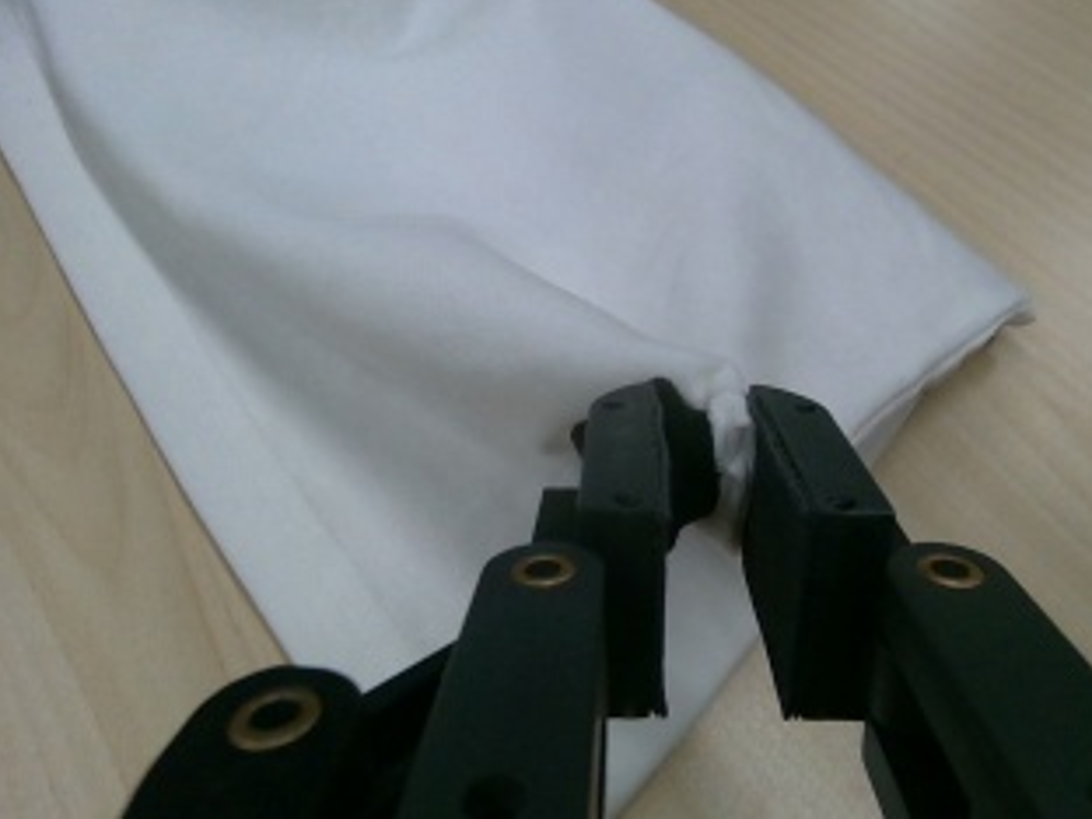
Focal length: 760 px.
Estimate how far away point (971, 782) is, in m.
0.053
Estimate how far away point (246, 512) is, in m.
0.154
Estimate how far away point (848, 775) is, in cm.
13.4
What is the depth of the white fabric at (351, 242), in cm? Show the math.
Physical size ≈ 18.2 cm
Opposite edges: (111, 352), (741, 64)
Apparent size = sqrt((741 - 111)^2 + (352 - 64)^2) = 693 px
Distance = focal length * physical size / apparent size = 760 * 18.2 / 693 = 20.0 cm
